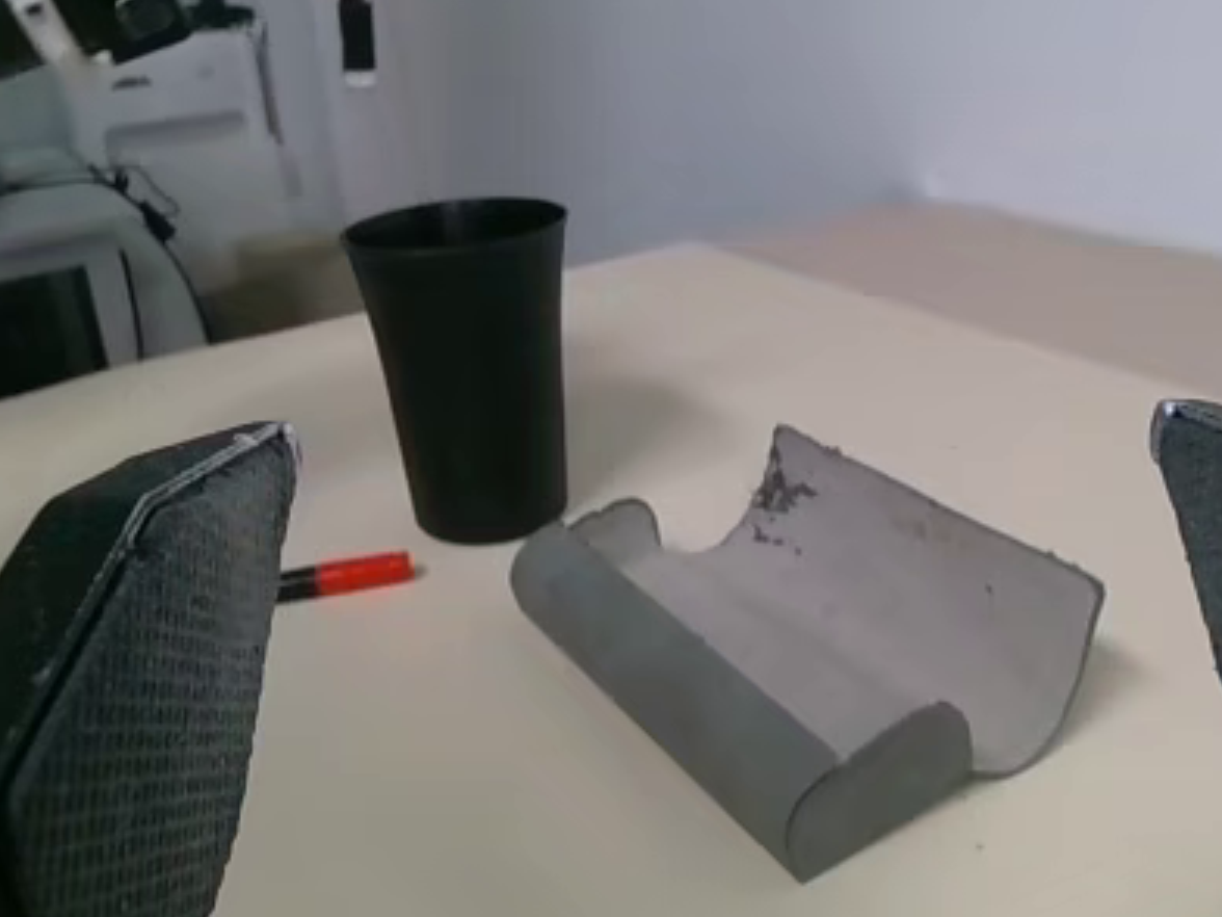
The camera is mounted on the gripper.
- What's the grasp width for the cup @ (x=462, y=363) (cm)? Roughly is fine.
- ~7 centimetres
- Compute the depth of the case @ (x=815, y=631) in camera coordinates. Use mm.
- ~378 millimetres
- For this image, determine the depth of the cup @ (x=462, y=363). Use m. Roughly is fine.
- ~0.42 metres
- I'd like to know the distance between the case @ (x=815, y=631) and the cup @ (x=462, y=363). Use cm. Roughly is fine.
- ~15 centimetres
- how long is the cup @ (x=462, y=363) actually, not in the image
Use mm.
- ~127 millimetres
